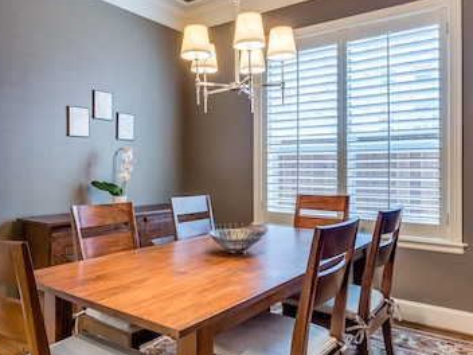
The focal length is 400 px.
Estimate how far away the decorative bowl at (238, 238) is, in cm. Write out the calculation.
Opposite edges: (209, 235), (267, 229)
Actual size ≈ 29.2 cm
Size in the image = √((267 - 209)² + (235 - 229)²) = 58 px
Depth = focal length · actual size / size in the image = 400 · 29.2 / 58 = 201.4 cm
